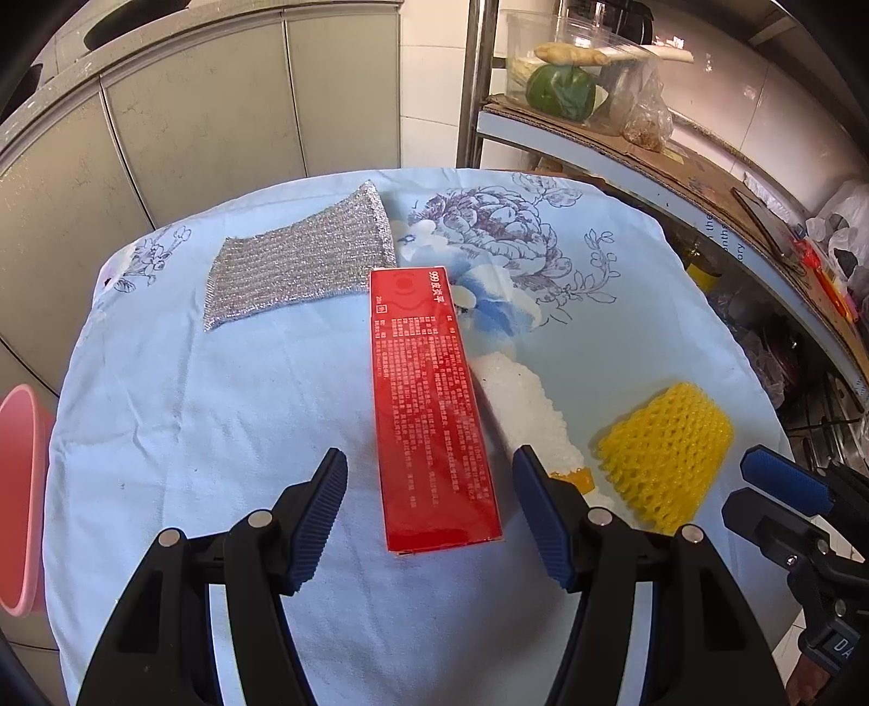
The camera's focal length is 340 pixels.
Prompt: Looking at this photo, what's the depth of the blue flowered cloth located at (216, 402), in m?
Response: 0.151 m

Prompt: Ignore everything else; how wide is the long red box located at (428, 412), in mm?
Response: 40 mm

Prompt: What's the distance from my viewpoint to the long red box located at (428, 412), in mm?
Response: 129 mm

